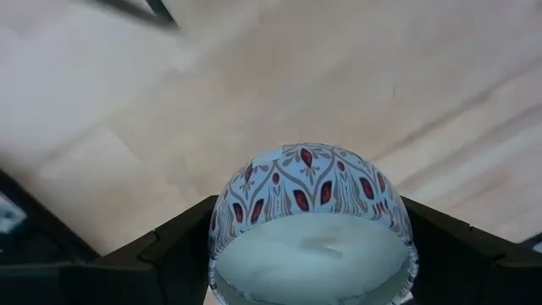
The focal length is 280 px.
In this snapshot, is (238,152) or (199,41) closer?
(199,41)

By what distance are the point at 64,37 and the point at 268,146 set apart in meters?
0.21

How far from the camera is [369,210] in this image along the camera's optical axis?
0.223 feet

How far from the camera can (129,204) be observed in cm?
31.5

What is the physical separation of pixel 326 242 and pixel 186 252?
42mm

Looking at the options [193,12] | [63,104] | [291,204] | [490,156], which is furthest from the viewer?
[490,156]

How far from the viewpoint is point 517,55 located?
274mm

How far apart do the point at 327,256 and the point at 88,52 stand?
0.28 meters

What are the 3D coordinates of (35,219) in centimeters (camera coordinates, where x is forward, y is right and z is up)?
(26.7, -23.4, -6.3)

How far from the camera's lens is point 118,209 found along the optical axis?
31.7 cm

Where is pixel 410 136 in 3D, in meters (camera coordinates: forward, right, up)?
(0.301, 0.151, 0.021)

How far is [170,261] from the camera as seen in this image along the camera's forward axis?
6.6 centimetres

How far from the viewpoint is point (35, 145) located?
28.1cm

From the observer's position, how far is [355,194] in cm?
7.0

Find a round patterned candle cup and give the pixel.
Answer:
[309,215]

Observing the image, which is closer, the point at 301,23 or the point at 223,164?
the point at 301,23

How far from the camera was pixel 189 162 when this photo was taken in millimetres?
298

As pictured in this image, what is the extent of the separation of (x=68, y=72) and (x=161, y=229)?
262 mm
